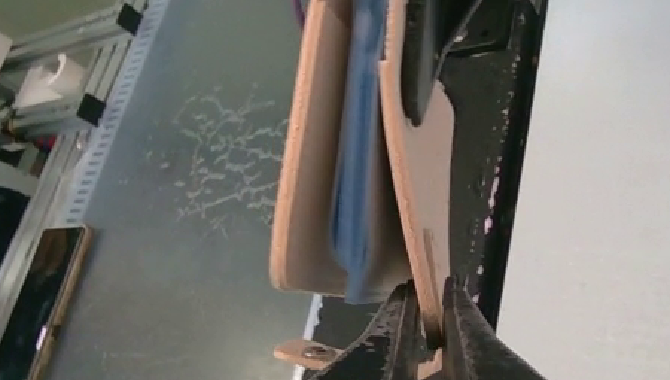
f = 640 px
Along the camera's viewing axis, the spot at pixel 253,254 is 51.3 cm out.
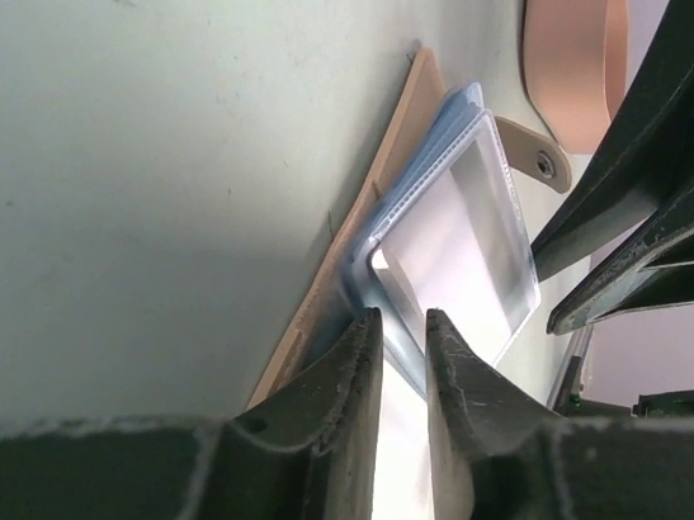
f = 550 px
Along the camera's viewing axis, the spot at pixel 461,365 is 9.8 cm out.
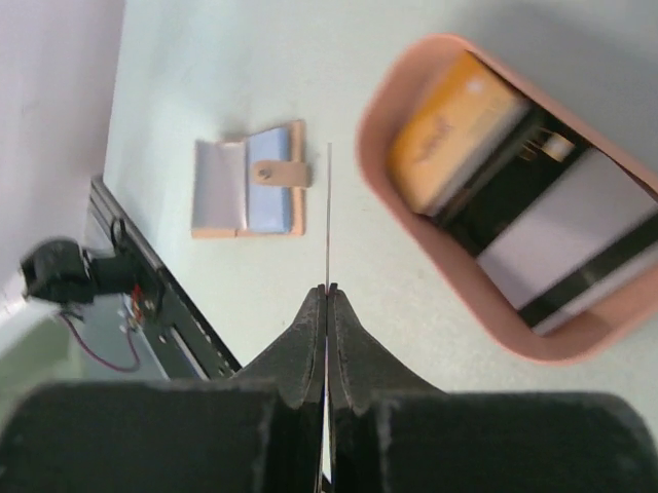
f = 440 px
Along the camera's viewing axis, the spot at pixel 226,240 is 50.4 cm out.
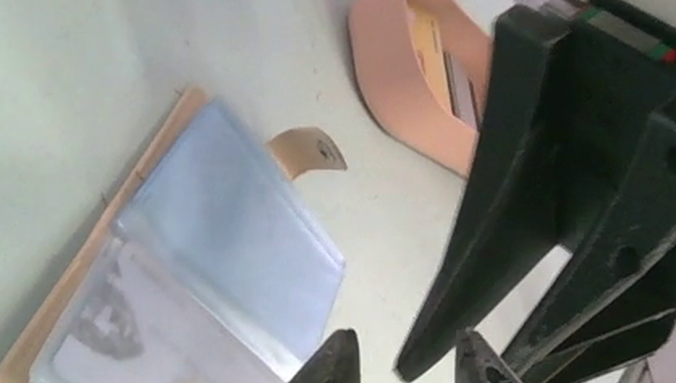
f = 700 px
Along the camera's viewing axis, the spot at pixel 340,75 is 38.7 cm out.
